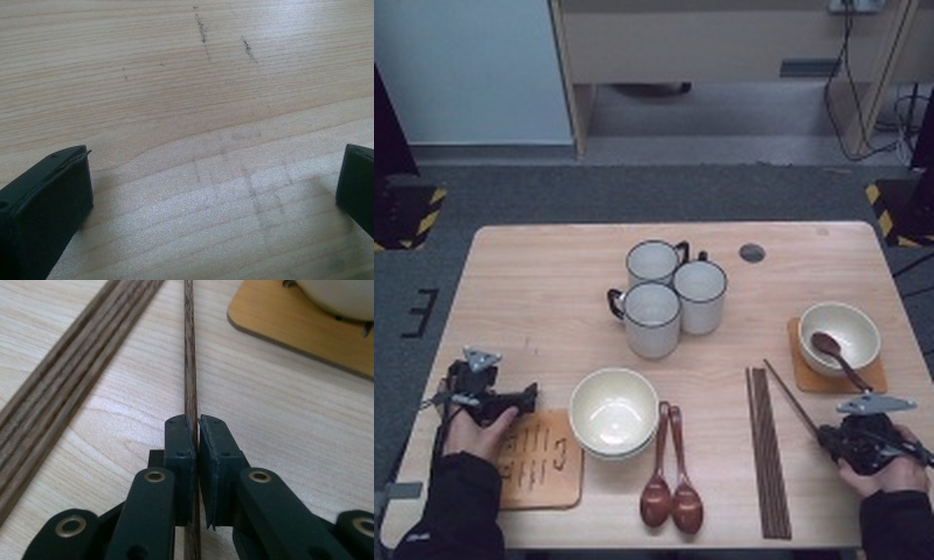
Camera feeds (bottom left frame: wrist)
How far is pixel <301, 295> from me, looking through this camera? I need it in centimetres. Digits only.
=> 15.0
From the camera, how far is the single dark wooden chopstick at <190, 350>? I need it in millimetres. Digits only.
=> 139
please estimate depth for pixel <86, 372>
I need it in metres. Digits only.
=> 0.135
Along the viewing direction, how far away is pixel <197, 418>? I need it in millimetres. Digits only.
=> 109
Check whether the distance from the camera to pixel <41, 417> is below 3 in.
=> Nope
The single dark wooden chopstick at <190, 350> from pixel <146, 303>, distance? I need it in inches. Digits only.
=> 1.8
